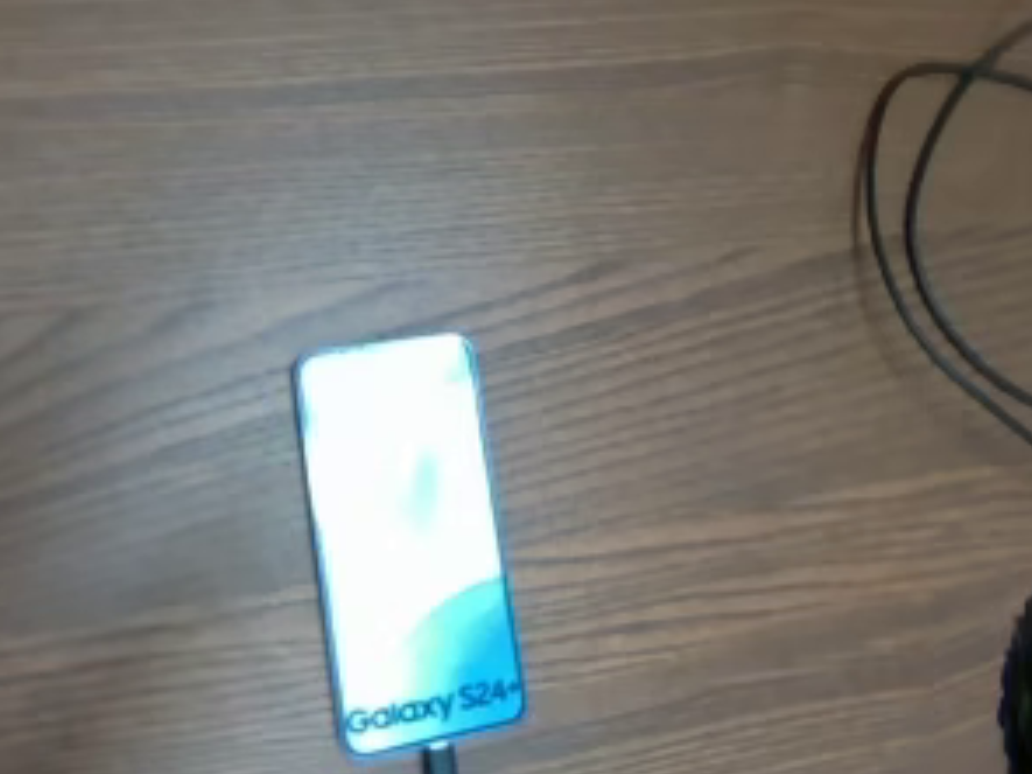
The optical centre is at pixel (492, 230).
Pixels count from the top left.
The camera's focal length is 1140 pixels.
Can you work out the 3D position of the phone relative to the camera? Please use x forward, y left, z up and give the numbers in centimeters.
45.8, 2.7, -15.9

